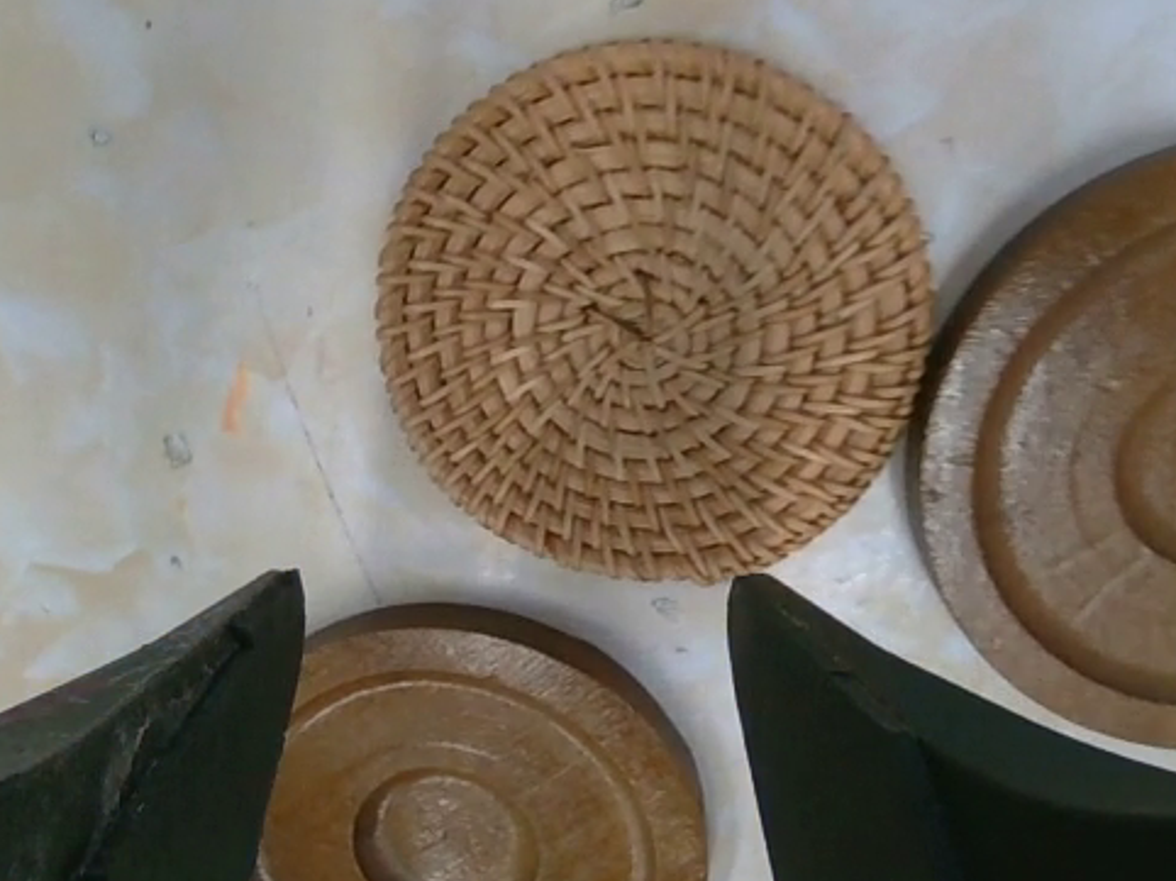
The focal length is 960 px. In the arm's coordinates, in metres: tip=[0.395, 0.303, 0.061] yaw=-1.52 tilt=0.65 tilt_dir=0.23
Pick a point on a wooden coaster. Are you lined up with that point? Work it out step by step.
Wooden coaster: at (1116, 438)
Going straight down, the gripper lands at: (542, 509)
Gap right in the picture: about 0.100 m
Gap up in the picture: about 0.019 m
Picture right, in the arm's axes = (cos(yaw), sin(yaw)) = (cos(-1.52), sin(-1.52)) = (0.051, -0.999)
Picture up, in the arm's axes = (-sin(yaw), cos(yaw)) = (0.999, 0.051)
Move = gap right * picture right + gap up * picture up = 0.100 * (0.051, -0.999) + 0.019 * (0.999, 0.051) = (0.024, -0.099) m
Goal = tip + move = (0.395, 0.303) + (0.024, -0.099) = (0.419, 0.204) m
Length of the move = sqrt(0.024^2 + (-0.099)^2) = 0.102 m
Lined up (within 0.02 m)? 0.102 >= 0.02, so no
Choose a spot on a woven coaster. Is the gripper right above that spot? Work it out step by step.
Woven coaster: at (655, 274)
Going straight down, the gripper lands at: (542, 509)
Gap right in the picture: about 0.020 m
Gap up in the picture: about 0.045 m
Picture right, in the arm's axes = (cos(yaw), sin(yaw)) = (cos(-1.52), sin(-1.52)) = (0.051, -0.999)
Picture up, in the arm's axes = (-sin(yaw), cos(yaw)) = (0.999, 0.051)
Move = gap right * picture right + gap up * picture up = 0.020 * (0.051, -0.999) + 0.045 * (0.999, 0.051) = (0.046, -0.018) m
Goal = tip + move = (0.395, 0.303) + (0.046, -0.018) = (0.441, 0.285) m
Length of the move = sqrt(0.046^2 + (-0.018)^2) = 0.049 m
Lined up (within 0.02 m)? 0.049 >= 0.02, so no
